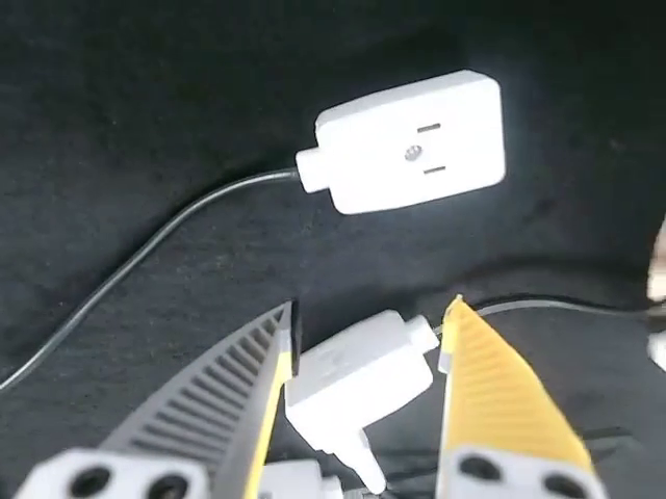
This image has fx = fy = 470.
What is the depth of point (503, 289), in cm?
17.5
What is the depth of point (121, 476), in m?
0.070
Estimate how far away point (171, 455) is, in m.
0.078
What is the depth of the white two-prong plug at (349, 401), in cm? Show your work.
Real size ≈ 5.9 cm
Opposite edges: (326, 454), (391, 311)
Size in the image = √((391 − 326)² + (454 − 311)²) = 157 px
Depth = focal length × real size ÷ size in the image = 470 × 5.9 ÷ 157 = 17.7 cm
